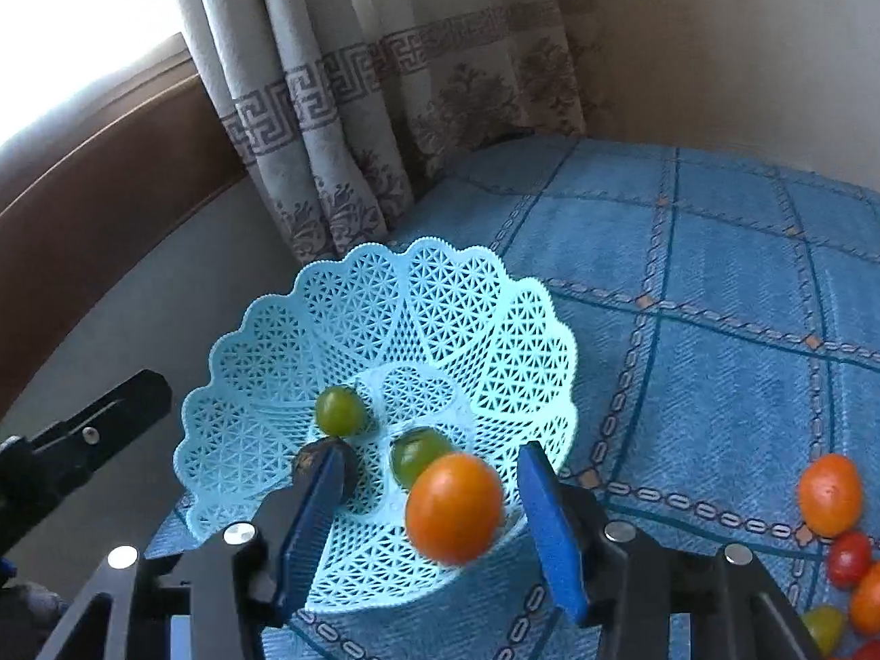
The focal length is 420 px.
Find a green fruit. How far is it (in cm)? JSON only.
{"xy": [420, 447], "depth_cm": 19.3}
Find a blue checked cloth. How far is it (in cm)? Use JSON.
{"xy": [759, 318], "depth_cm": 21.2}
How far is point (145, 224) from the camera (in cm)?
27.9
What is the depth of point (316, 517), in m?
0.090
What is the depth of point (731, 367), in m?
0.200
